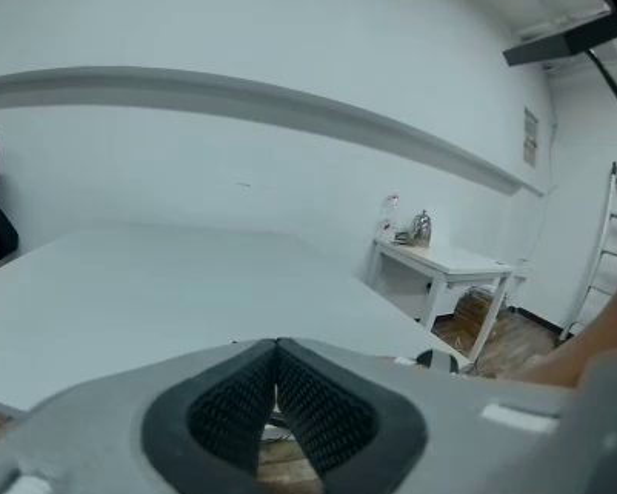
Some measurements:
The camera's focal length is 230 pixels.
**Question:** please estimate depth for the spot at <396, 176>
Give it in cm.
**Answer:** 153 centimeters

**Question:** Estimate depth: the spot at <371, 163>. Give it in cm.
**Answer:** 143 centimeters

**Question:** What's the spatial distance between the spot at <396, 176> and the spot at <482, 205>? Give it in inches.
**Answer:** 44 inches

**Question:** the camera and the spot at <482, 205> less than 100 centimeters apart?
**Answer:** no

